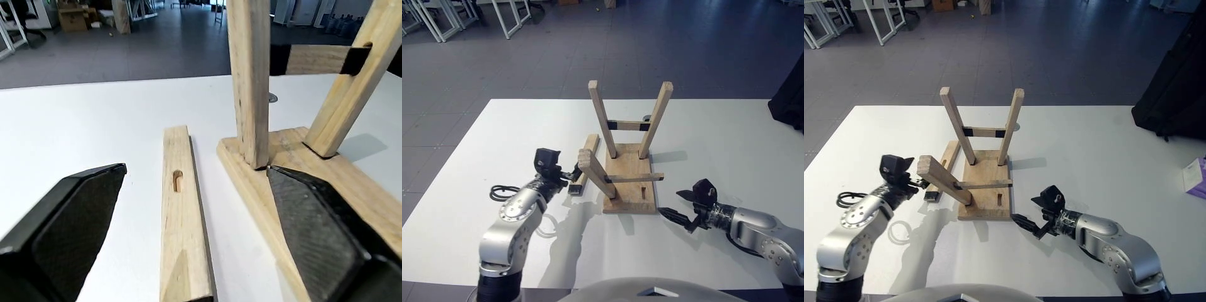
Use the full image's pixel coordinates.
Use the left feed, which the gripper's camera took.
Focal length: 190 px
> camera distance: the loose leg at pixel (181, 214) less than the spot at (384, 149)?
Yes.
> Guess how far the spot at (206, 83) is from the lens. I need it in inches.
Somewhere near 17.3 in.
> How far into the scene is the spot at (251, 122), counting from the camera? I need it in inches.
7.0 in, roughly.
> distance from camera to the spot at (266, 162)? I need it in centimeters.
It's about 20.7 cm away.
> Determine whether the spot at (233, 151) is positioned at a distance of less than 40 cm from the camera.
Yes.
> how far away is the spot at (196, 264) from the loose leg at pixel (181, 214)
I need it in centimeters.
Approximately 4.2 cm.
